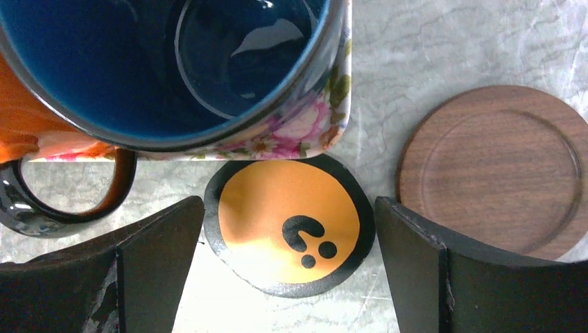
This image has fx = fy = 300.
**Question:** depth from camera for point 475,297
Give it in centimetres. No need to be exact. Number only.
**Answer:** 6

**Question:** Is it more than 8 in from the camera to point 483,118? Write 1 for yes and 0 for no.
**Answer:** 0

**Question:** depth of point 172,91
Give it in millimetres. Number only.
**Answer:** 138

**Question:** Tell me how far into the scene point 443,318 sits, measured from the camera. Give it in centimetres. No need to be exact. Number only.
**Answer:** 8

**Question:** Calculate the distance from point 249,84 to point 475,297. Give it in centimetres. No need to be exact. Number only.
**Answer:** 13

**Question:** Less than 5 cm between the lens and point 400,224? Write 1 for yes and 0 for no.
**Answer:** 0

